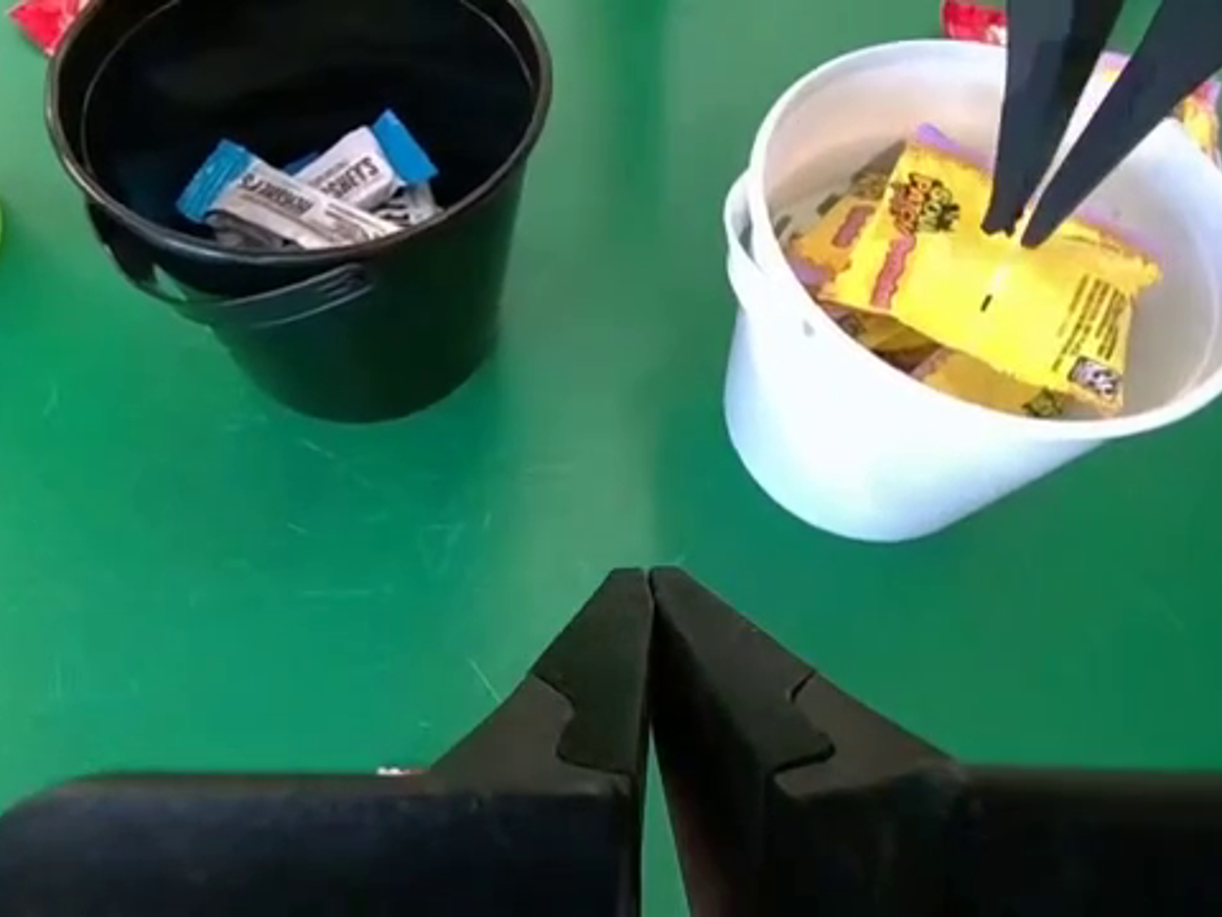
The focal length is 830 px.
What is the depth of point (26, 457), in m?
0.31
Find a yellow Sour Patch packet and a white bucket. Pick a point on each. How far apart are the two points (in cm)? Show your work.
Yellow Sour Patch packet: pixel (1011, 304), depth ≈ 23.5 cm
White bucket: pixel (882, 459), depth ≈ 24.1 cm
Gap in the image plane ≈ 5.7 cm
Depth gap = 24.1 − 23.5 = 0.6 cm
Distance = √(gap in the image plane² + depth gap²) = √(5.7² + 0.6²) = 5.7 cm
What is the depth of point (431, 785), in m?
0.04
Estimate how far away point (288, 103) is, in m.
0.31
